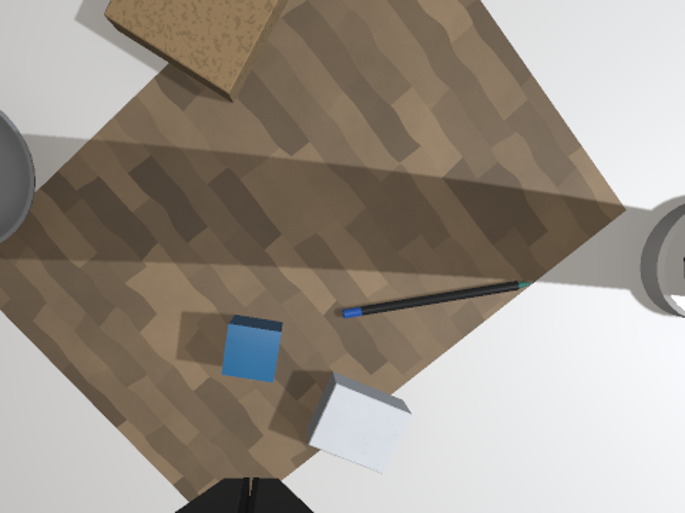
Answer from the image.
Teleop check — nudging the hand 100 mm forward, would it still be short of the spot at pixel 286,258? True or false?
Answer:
true
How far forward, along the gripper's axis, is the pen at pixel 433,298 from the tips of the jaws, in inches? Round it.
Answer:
approx. 9 in
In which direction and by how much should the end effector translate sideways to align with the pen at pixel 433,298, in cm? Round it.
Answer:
right: 12 cm
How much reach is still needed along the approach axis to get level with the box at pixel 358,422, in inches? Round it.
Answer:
approx. 8 in
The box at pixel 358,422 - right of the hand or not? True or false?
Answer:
true
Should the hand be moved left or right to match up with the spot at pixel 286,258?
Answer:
right
